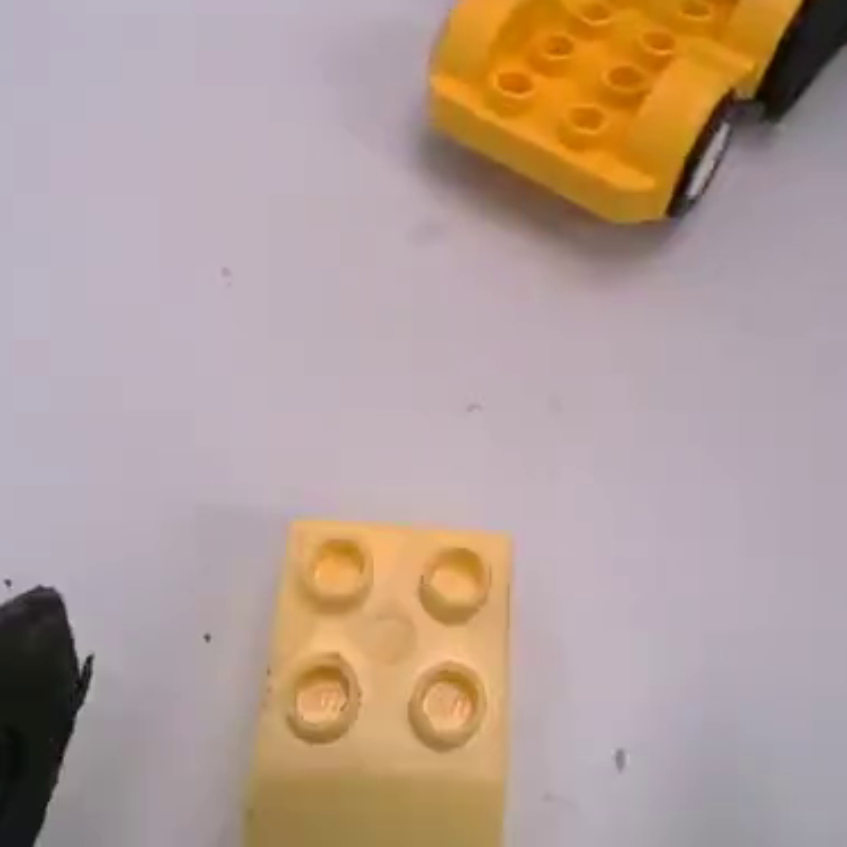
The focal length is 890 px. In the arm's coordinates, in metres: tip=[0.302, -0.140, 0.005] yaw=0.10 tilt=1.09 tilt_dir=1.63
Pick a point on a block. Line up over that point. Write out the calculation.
Block: pixel (377, 809)
Where the gripper would land: (494, 691)
Error right in the picture ≈ -0.013 m
Error up in the picture ≈ -0.014 m
Picture right, in the arm's axes = (cos(yaw), sin(yaw)) = (cos(0.10), sin(0.10)) = (0.995, 0.100)
Picture up, in the arm's axes = (-sin(yaw), cos(yaw)) = (-0.100, 0.995)
Move = error right × picture right + error up × picture up = -0.013 × (0.995, 0.100) + (-0.014) × (-0.100, 0.995) = (-0.012, -0.015) m
Target = tip + move = (0.302, -0.140) + (-0.012, -0.015) = (0.290, -0.155) m
Length of the move = √((-0.012)² + (-0.015)²) = 0.019 m
Lined up before the move (within 0.02 m)? 0.019 < 0.02, so yes
